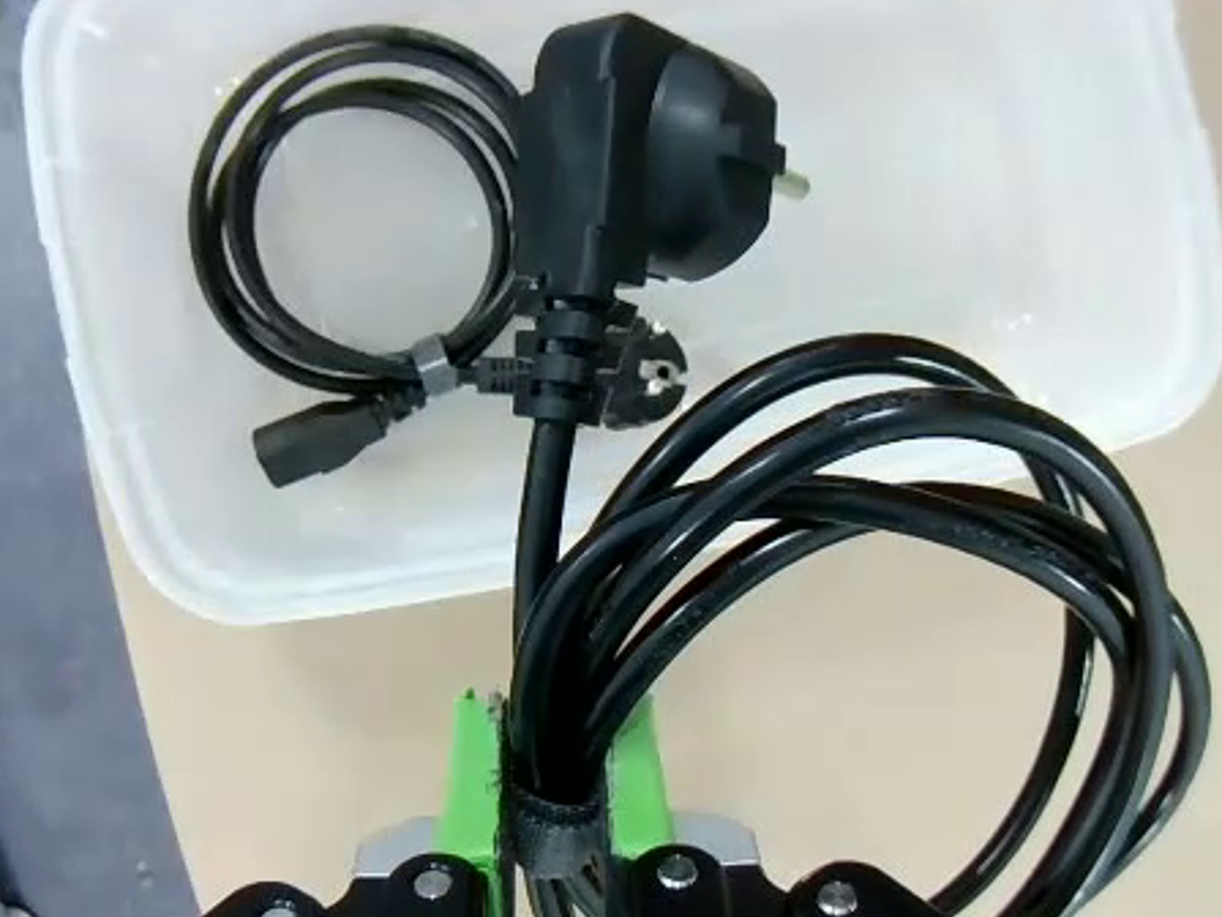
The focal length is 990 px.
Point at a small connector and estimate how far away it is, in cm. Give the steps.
Pixel: (317, 440)
Edge pixels: (258, 460), (408, 410)
Apparent size = sqrt((408 - 258)^2 + (460 - 410)^2) = 158 px
Actual size: about 5.6 cm
Depth = focal length * actual size / apparent size = 990 * 5.6 / 158 = 35.1 cm
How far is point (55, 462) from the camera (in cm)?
129.4
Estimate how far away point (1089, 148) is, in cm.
27.6
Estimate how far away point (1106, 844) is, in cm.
13.2
